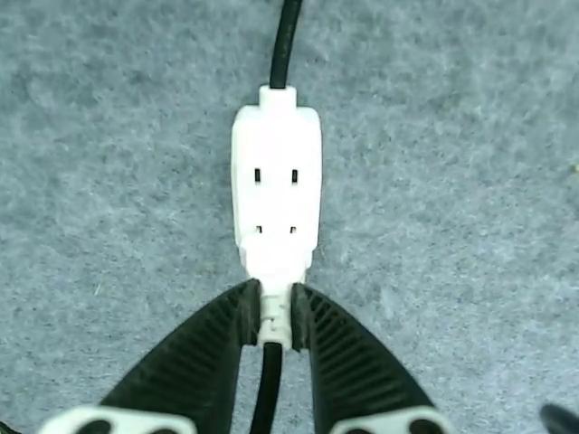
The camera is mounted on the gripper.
Looking through the camera, the spot at [325, 212] is about 6.2 in away.
Looking through the camera, the outlet strip at [276, 194] is about 5.0 in away.
Looking through the camera, the spot at [218, 235] is about 6.5 in away.
Looking through the camera, the spot at [240, 23] is about 5.0 in away.
Looking through the camera, the spot at [536, 383] is about 7.9 in away.
Looking through the camera, the spot at [217, 104] is about 5.5 in away.
